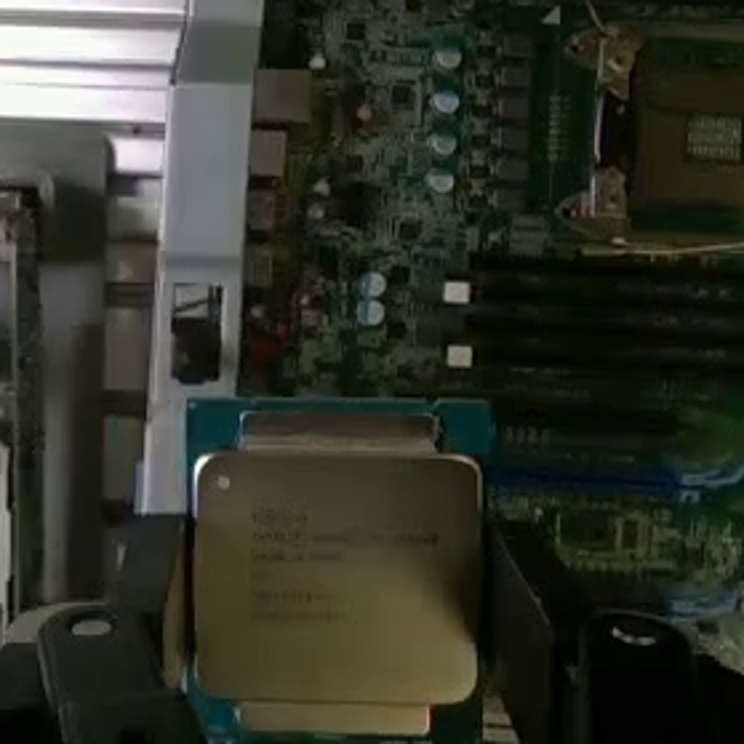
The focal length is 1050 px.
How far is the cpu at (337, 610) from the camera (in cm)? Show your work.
True span ≈ 4.3 cm
Endpoints: (336, 735), (340, 405)
Span in the image = √((340 - 336)² + (735 - 405)²) = 330 px
Depth = focal length × true span / span in the image = 1050 × 4.3 / 330 = 13.7 cm
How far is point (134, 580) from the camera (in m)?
0.121
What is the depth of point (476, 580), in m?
0.137
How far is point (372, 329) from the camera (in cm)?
35.9
